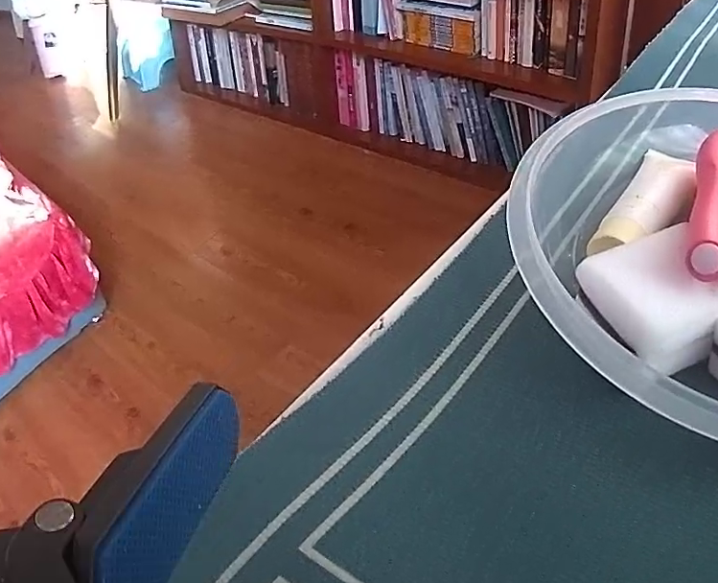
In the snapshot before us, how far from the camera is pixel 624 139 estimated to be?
268 mm

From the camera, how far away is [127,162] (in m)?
1.809

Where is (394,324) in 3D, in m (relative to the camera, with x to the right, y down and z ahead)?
(0.014, 0.013, 0.235)

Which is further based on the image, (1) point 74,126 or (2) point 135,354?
(1) point 74,126

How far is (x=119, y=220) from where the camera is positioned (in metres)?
1.570

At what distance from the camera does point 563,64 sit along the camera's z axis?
1.200m

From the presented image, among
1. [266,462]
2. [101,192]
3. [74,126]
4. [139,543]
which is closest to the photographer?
[139,543]

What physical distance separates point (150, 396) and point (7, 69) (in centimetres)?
278.1

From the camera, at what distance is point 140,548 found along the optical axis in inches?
3.18

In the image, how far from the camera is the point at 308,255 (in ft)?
4.504

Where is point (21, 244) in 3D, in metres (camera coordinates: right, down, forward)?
(-0.662, -0.068, 1.008)

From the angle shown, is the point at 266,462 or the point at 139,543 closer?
the point at 139,543

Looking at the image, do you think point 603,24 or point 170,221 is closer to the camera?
point 603,24

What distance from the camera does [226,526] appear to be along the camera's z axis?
6.81 inches

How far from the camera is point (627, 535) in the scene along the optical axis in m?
0.154

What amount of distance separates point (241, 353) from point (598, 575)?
1.071m

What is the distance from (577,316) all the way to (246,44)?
1893 mm

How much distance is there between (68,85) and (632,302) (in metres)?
2.845

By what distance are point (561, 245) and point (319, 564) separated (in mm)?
163

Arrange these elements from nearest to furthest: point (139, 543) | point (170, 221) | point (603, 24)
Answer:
1. point (139, 543)
2. point (603, 24)
3. point (170, 221)

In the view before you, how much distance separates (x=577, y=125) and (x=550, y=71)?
1118 millimetres

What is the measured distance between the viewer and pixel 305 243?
1.414 m

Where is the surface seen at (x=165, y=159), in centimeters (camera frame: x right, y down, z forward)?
(-63.6, -40.0, 179.6)
